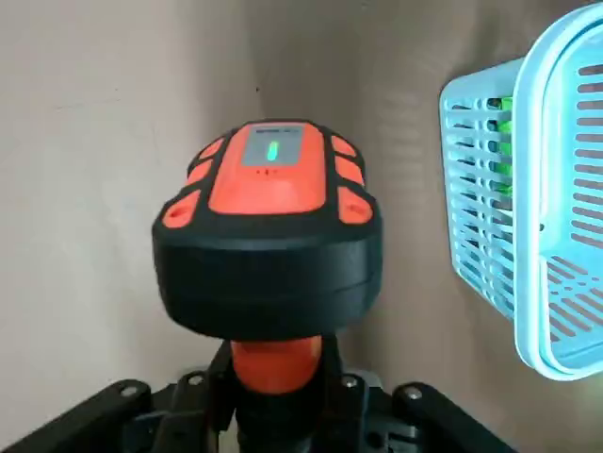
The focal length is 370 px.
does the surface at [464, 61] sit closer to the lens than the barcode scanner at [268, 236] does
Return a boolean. False
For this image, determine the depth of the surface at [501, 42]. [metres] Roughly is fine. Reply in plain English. The estimated depth of the surface at [501, 42] from the camera is 0.42 m.
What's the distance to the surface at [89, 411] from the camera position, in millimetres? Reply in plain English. The surface at [89, 411] has a depth from the camera of 94 mm.
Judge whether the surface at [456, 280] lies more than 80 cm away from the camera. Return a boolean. False
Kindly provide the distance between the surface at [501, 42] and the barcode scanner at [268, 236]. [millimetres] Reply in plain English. The straight-line distance between the surface at [501, 42] and the barcode scanner at [268, 236] is 458 mm.
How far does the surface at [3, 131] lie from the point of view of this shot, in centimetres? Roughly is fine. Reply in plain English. Looking through the camera, the surface at [3, 131] is about 35 cm away.
